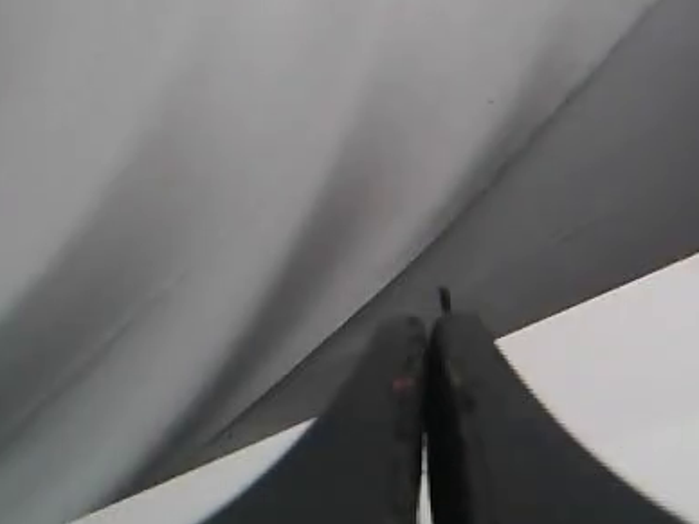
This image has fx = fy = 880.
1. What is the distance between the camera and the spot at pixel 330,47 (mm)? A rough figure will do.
879 millimetres
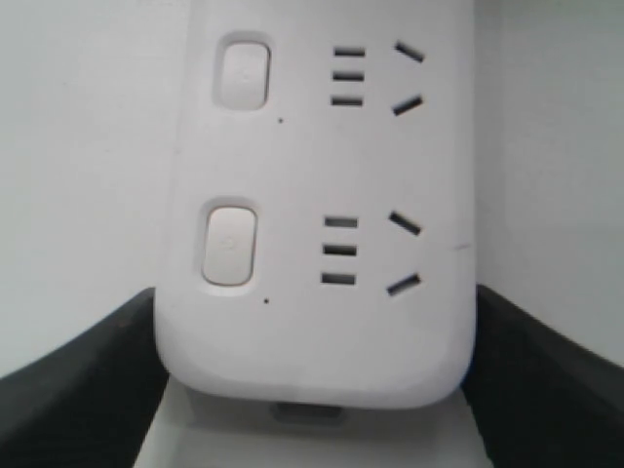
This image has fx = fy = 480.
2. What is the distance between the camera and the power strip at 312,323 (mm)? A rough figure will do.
97 millimetres
